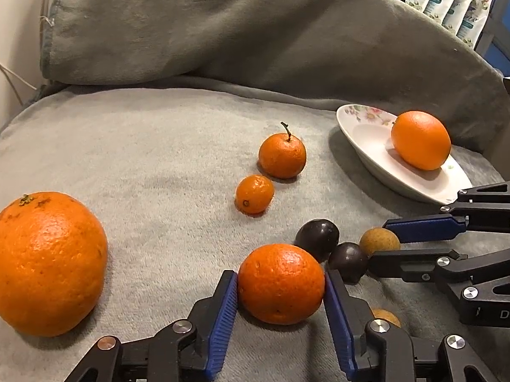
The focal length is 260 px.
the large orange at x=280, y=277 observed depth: 0.10 m
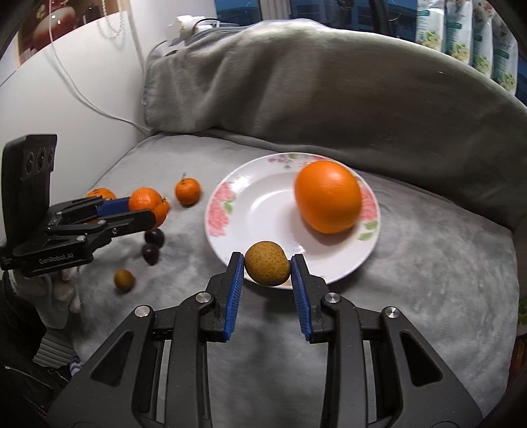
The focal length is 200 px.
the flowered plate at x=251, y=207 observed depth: 0.23 m
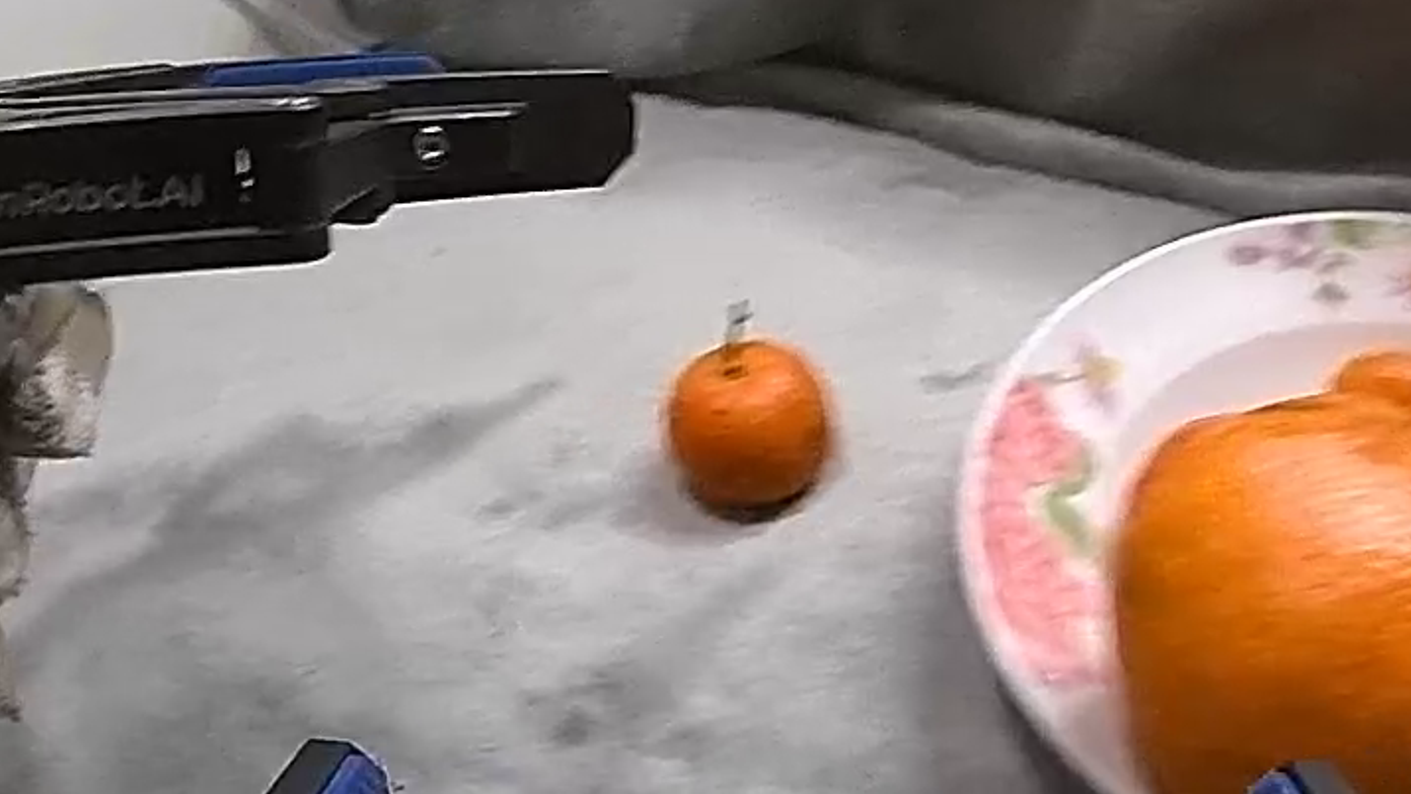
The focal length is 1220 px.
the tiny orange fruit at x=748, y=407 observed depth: 0.25 m
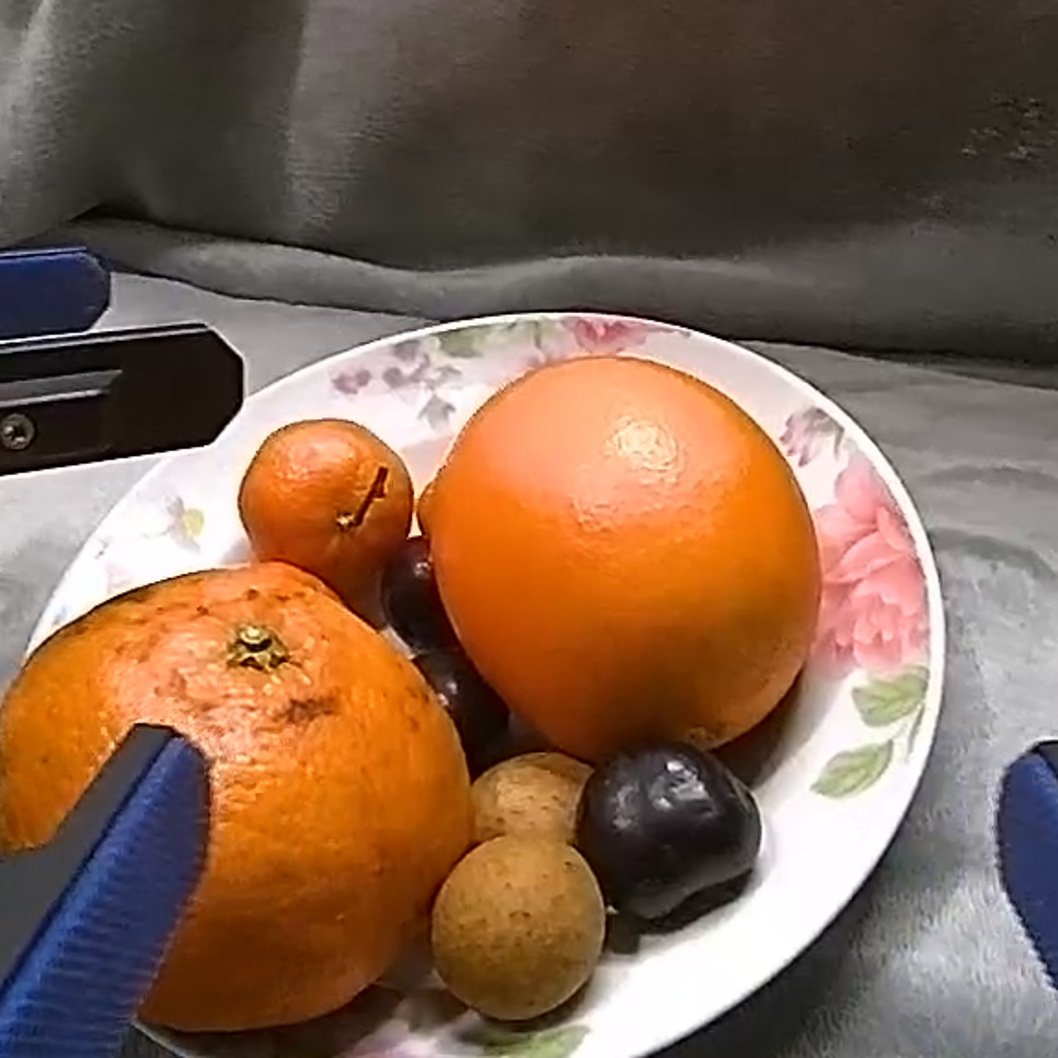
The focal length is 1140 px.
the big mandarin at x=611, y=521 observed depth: 0.17 m
